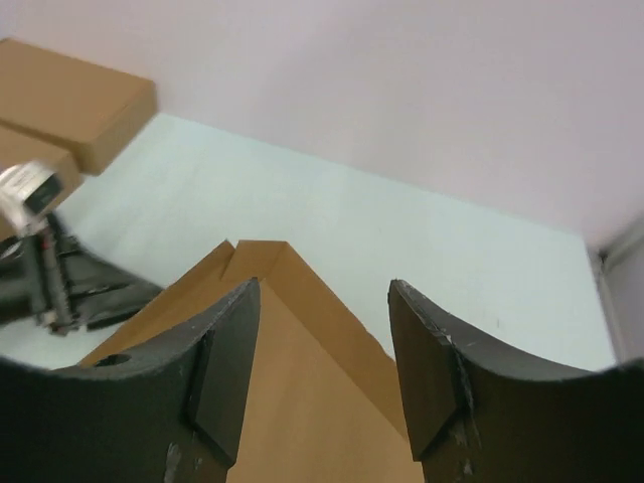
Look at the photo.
| camera range to point (482, 303) | 22.4 in |
| depth order point (510, 195) vs point (493, 92) - farther | Point (510, 195) |
| point (534, 66) to point (322, 269) dist | 15.4 in |
| depth reading for point (322, 269) | 22.0 in |
| far object point (280, 392) vs point (441, 50) | Point (441, 50) |
| sensor-to-point (534, 66) distance | 20.1 in |
